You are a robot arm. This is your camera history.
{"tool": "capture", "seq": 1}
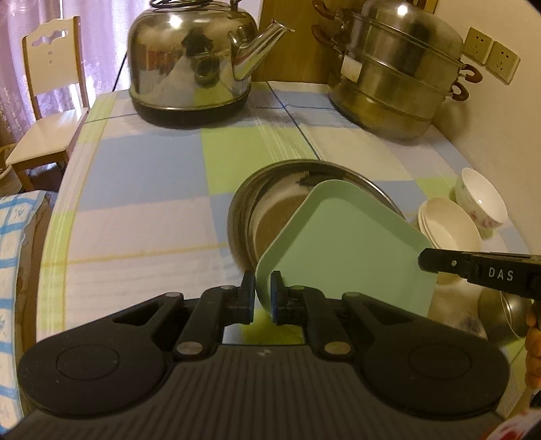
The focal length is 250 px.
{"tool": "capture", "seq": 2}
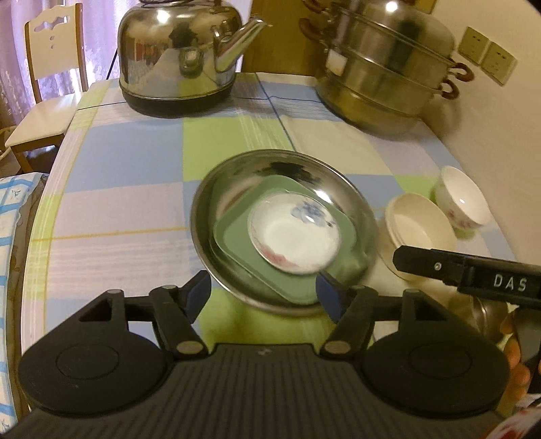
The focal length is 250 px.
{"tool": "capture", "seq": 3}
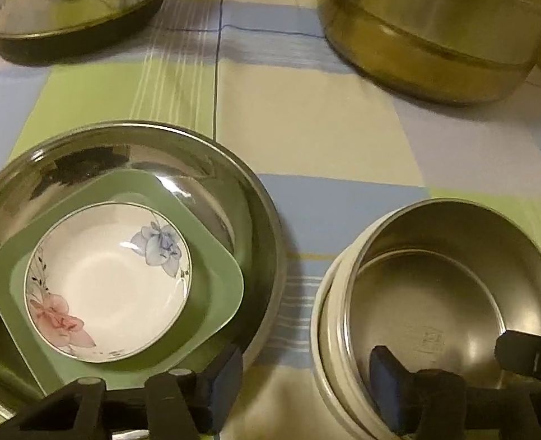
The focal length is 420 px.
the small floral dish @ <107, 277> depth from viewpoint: 24.0 cm
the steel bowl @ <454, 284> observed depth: 18.9 cm
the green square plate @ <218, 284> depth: 24.5 cm
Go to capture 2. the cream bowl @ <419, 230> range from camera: 33.2 cm
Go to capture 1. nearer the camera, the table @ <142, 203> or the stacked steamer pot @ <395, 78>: The table
